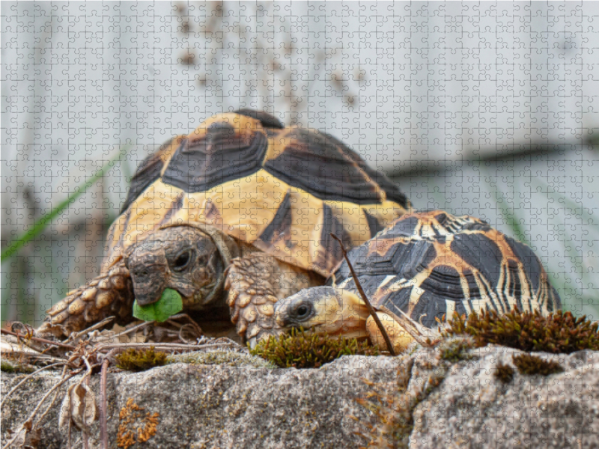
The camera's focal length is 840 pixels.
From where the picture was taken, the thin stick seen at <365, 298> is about 0.343 meters away.
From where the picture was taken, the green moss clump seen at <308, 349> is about 0.386 meters away.
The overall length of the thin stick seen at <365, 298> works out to 0.058 meters.
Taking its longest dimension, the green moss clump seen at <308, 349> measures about 0.059 meters.
